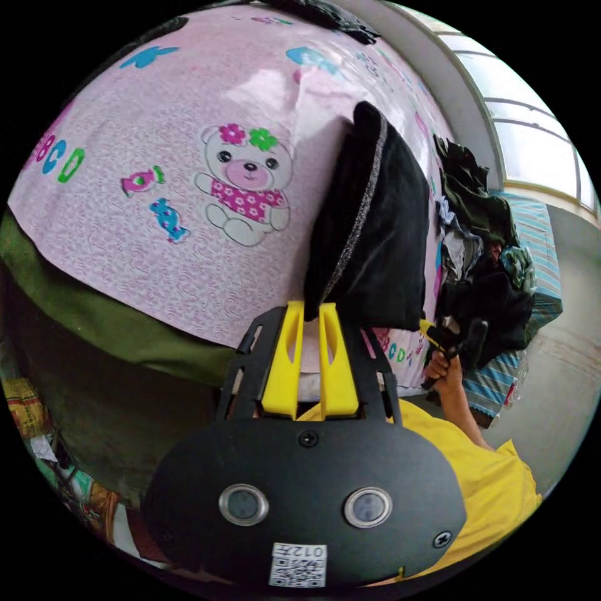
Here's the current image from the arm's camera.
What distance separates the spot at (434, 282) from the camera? 478 millimetres
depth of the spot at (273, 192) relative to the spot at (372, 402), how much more 91 millimetres
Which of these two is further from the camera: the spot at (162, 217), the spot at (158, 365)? The spot at (158, 365)
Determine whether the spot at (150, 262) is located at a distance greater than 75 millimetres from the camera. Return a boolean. True
